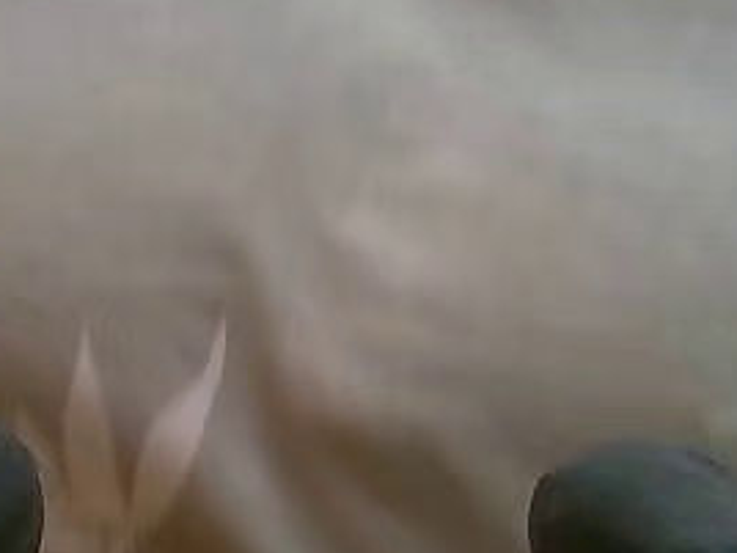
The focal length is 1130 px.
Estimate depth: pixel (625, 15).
Its depth is about 254mm.
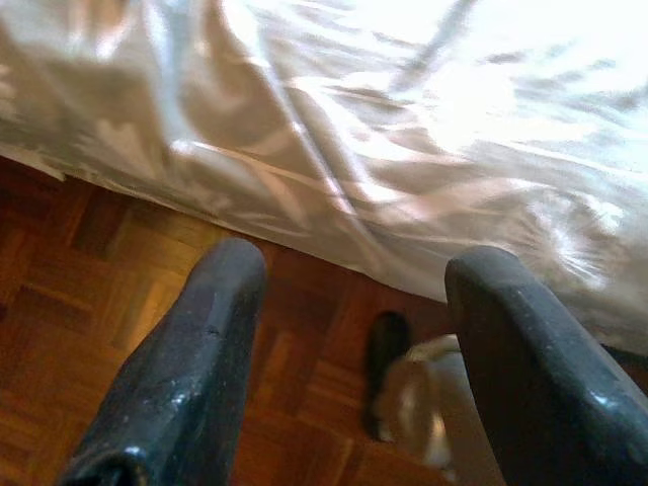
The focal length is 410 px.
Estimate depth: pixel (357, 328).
Its depth is about 708mm.
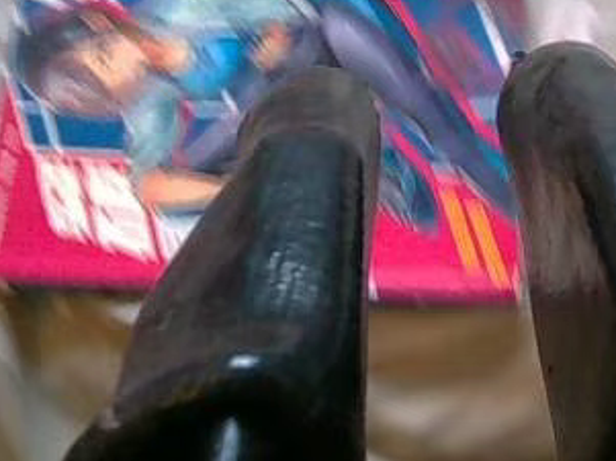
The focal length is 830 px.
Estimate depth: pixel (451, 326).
Its depth is about 303mm.
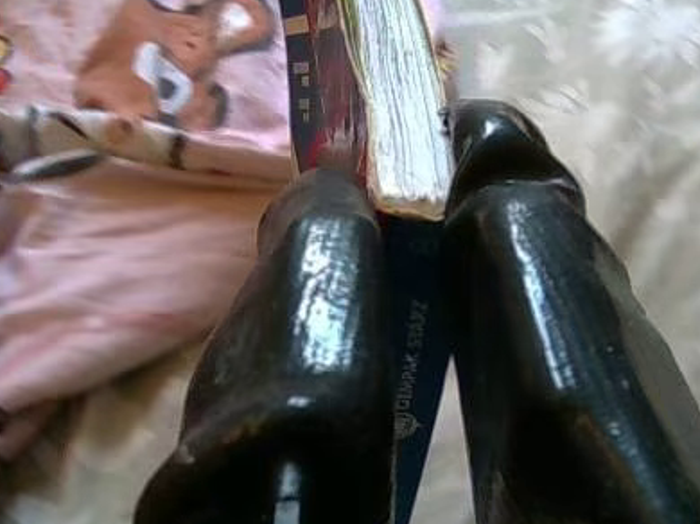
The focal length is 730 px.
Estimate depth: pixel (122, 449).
Its depth is about 384mm.
